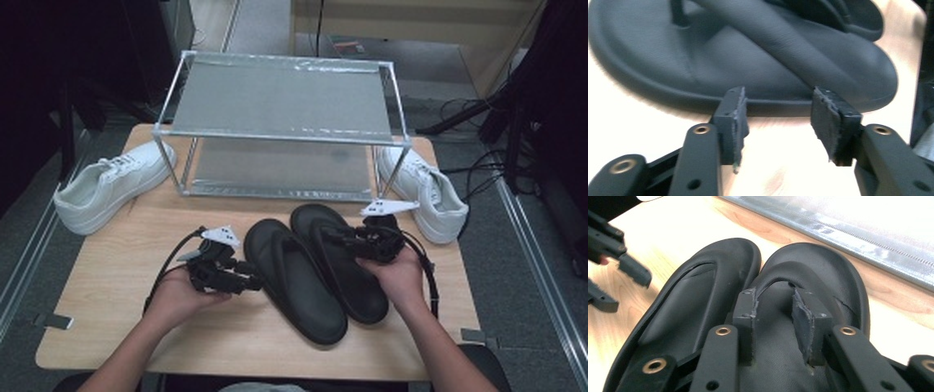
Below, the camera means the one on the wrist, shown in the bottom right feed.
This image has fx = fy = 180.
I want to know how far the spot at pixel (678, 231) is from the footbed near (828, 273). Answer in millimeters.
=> Approximately 284 millimeters.
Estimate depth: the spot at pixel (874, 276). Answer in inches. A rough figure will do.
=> Somewhere near 7 inches.
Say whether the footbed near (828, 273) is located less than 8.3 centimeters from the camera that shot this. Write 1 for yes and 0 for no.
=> 0
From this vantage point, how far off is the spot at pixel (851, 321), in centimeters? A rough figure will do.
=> Maybe 14 centimeters.
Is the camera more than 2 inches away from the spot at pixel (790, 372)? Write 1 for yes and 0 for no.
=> 1
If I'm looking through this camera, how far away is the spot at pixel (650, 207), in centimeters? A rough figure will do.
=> Close to 42 centimeters.
